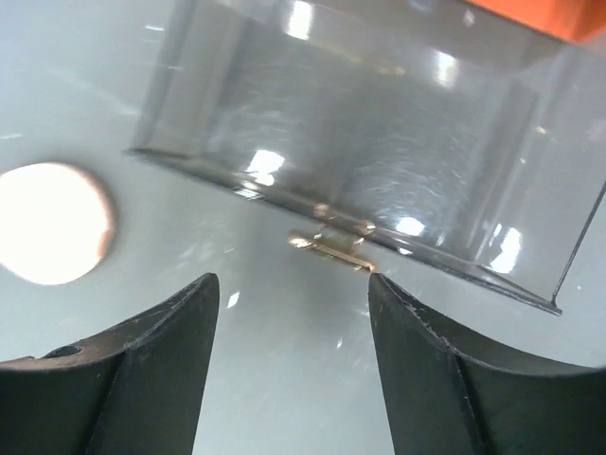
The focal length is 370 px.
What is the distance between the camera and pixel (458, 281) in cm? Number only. 19.8
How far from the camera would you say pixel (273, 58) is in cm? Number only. 18.5
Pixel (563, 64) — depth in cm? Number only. 18.5
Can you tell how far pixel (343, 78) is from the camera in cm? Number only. 18.6
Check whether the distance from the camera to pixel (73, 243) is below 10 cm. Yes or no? no
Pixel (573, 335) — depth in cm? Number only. 20.1
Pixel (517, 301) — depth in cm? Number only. 19.9
